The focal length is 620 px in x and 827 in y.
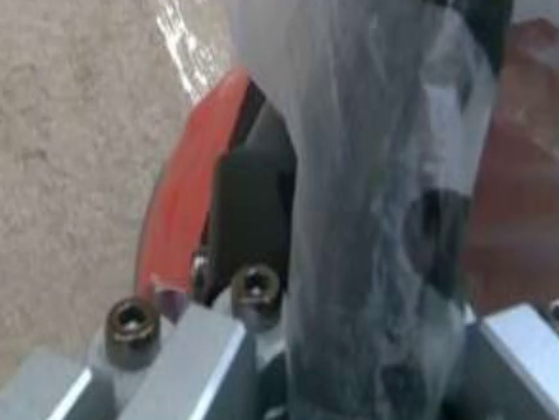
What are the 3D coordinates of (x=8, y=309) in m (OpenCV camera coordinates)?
(-0.168, 0.046, 0.379)

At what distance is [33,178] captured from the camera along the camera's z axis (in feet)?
1.285

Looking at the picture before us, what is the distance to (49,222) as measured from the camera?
39.3 centimetres

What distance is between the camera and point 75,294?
1.310ft

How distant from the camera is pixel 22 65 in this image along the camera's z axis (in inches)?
15.56

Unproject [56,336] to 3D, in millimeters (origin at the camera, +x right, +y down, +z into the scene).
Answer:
(-142, 60, 394)

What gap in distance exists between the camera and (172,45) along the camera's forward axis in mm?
443

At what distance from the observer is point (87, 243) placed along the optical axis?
403mm

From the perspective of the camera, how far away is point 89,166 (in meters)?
0.407

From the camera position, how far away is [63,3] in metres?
0.411

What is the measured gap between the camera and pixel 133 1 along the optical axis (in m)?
0.433

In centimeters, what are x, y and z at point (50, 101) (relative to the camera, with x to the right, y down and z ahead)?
(-15.2, -5.5, 40.0)
